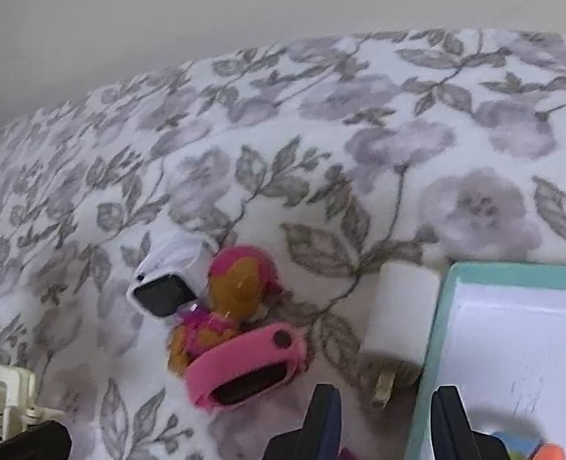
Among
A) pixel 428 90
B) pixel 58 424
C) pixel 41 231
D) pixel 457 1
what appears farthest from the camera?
pixel 41 231

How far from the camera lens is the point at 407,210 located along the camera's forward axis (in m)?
0.245

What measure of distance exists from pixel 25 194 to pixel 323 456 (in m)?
0.543

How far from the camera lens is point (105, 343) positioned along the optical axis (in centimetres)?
28.2

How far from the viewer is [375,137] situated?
0.953 feet

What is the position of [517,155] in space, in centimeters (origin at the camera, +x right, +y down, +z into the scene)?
(13.7, -4.8, 23.8)

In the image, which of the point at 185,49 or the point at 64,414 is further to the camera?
the point at 185,49

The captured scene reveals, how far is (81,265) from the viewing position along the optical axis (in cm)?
34.3

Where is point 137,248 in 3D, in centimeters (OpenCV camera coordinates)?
(-11.0, 1.2, 32.4)

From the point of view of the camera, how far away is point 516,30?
0.323m

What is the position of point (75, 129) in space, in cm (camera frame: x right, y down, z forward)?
(-28.1, -13.6, 54.2)

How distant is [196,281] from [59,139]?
1.377 ft

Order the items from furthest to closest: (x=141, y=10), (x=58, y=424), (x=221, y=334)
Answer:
1. (x=141, y=10)
2. (x=221, y=334)
3. (x=58, y=424)

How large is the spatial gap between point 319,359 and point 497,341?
8.6cm

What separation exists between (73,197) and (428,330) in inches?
15.16

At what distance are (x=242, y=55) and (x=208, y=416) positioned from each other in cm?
36.8

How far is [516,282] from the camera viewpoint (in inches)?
6.81

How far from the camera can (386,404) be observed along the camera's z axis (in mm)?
184

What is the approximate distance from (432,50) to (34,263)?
16.05 inches

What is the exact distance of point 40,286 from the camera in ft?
1.174

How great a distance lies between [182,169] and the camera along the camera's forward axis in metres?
0.363

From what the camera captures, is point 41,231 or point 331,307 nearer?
point 331,307

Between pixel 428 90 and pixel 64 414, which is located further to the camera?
pixel 428 90
